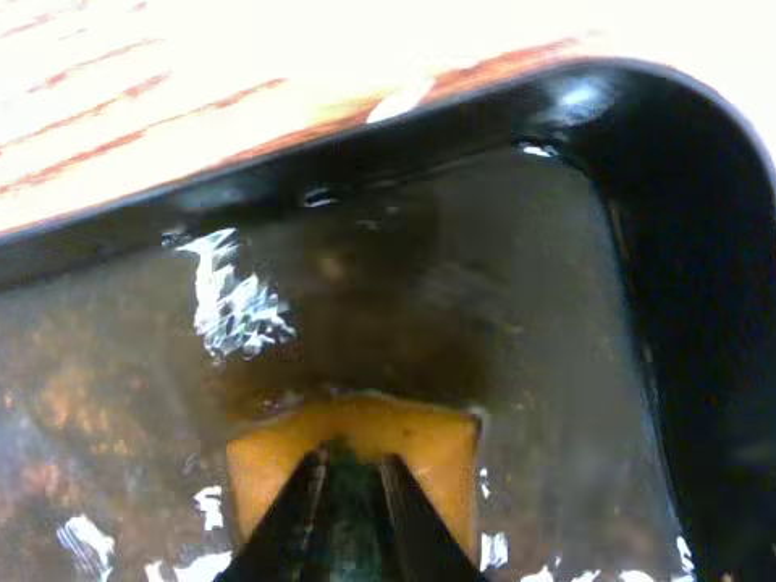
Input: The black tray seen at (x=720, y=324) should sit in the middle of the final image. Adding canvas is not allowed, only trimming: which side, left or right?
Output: left
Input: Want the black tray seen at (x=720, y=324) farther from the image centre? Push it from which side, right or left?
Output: left
